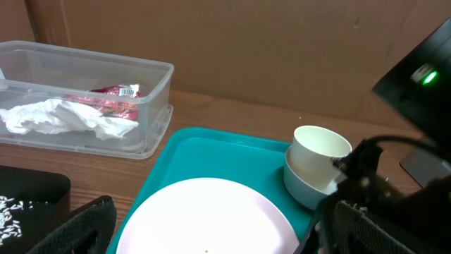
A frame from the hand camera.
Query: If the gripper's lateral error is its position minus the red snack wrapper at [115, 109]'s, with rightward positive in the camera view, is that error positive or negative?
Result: positive
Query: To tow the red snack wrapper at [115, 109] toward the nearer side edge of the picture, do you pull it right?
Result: no
